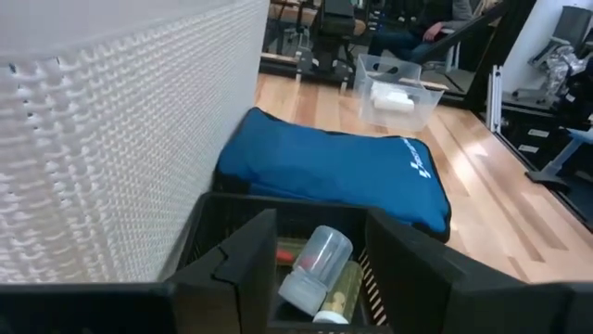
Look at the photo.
**Find the distance between the blue pouch @ x=343, y=176 and the camera.**
279 mm

**Find the distance between the black basket @ x=243, y=209 and the camera.**
258 mm

**Find the distance between the white bin @ x=121, y=139 and the camera.**
114 mm

**The white bin @ x=121, y=139: how far above or below the gripper axis, as the wrist camera sees it?**
up 27 mm

**What side-to-side motion aligns the claw with the blue pouch @ x=343, y=176?**
right 31 mm

**For the black basket @ x=243, y=209, what's the left/right correction for the gripper?**
left 58 mm

**Do you need to move left to be aligned with the white bin @ x=121, y=139? (Y/N)**
Y

